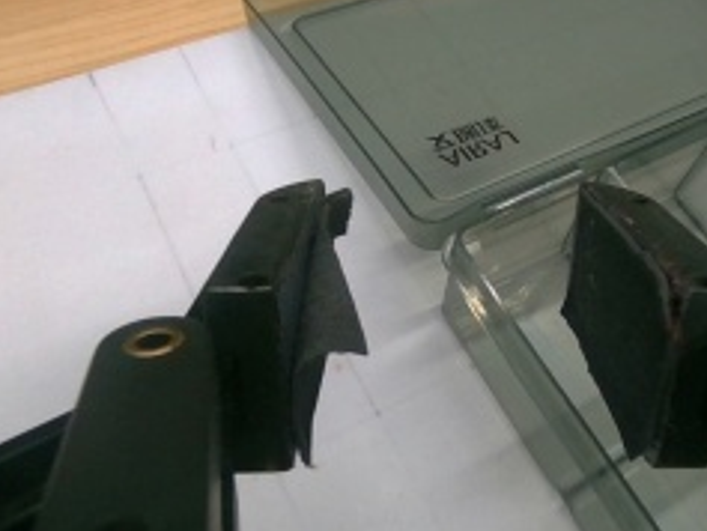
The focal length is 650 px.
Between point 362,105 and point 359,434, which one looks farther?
point 362,105

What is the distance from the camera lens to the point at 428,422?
0.574ft

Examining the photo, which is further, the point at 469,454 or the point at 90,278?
the point at 90,278

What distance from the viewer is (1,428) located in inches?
6.83

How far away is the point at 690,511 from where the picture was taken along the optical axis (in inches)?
6.38

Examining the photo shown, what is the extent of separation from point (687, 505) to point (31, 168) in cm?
21.8

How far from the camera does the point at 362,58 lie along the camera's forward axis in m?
0.238

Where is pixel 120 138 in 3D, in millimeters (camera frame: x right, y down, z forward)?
(-75, -41, 221)

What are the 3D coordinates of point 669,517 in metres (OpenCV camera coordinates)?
(0.083, 0.067, 0.162)

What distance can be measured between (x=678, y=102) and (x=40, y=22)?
0.253 m

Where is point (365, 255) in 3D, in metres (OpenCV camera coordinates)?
(0.004, -0.003, 0.201)

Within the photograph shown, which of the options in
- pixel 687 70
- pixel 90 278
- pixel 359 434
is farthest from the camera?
pixel 687 70

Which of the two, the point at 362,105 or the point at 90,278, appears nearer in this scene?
the point at 90,278

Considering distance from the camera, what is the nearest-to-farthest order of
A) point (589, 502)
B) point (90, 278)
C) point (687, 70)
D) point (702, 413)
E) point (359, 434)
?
point (702, 413) < point (589, 502) < point (359, 434) < point (90, 278) < point (687, 70)

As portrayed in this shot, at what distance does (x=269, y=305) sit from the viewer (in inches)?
3.19

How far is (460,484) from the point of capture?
16.7 centimetres

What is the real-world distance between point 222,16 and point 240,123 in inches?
3.12

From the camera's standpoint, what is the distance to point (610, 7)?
0.262 m

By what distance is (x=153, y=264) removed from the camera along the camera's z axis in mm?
198

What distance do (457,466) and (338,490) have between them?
3.2 centimetres

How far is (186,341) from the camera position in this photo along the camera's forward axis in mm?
78

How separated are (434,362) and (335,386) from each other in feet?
0.094

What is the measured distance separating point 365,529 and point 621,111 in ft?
0.565
